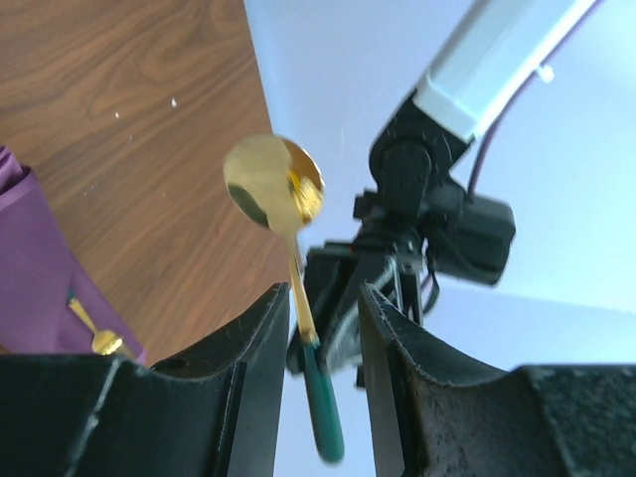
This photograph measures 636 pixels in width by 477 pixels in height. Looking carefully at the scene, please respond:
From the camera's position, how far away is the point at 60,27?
322 mm

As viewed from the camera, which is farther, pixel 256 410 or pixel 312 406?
pixel 312 406

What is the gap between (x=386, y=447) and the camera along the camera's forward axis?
3.29 inches

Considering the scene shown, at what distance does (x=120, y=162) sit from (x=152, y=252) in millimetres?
110

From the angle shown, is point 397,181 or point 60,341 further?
point 60,341

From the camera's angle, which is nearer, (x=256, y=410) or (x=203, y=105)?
(x=256, y=410)

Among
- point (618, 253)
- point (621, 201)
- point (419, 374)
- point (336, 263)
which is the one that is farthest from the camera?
point (618, 253)

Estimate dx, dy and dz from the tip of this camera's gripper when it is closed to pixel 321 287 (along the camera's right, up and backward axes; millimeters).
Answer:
(-1, -7, -81)

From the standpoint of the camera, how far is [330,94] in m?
0.662

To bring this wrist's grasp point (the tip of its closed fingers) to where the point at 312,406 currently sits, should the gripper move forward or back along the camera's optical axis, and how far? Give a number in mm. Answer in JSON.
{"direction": "forward", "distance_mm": 51}

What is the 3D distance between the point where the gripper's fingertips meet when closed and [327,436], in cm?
9.9

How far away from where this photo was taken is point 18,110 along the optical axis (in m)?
0.298

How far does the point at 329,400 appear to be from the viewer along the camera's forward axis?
0.200 m

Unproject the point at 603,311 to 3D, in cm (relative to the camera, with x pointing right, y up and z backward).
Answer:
(56.5, -13.6, -78.6)

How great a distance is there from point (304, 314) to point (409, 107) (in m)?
0.170

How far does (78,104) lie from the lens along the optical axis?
0.343 meters

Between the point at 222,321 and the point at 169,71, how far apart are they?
0.360 metres

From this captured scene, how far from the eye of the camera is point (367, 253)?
0.251 m

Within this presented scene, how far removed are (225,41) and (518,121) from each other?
1.490 ft

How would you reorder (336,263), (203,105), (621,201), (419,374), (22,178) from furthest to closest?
(621,201) → (203,105) → (22,178) → (336,263) → (419,374)

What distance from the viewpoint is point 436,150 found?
279 mm

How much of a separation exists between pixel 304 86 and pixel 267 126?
9.3 centimetres

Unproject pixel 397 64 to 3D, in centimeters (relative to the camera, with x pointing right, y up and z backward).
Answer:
(11.1, 27.9, -60.1)

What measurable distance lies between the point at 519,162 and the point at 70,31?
626 mm

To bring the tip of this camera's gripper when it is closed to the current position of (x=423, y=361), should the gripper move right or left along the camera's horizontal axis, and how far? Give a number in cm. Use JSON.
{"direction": "right", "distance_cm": 2.0}

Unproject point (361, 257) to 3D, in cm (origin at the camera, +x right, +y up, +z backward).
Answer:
(2.2, -0.8, -24.3)

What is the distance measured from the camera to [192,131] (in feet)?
1.632
